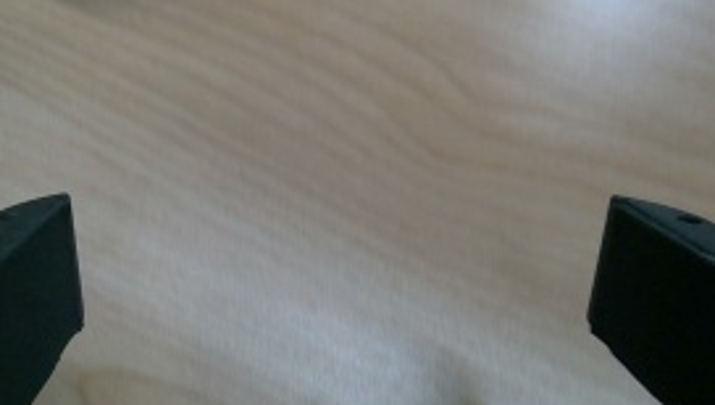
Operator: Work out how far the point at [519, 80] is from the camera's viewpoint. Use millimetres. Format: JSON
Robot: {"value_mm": 181}
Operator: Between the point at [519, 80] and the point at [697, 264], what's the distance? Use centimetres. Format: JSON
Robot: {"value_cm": 11}
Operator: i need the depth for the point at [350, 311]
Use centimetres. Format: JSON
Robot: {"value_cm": 13}
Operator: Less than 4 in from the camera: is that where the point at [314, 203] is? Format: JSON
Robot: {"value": false}
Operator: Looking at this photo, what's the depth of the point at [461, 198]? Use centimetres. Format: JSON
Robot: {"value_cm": 15}
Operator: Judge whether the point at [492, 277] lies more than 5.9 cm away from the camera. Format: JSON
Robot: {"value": true}
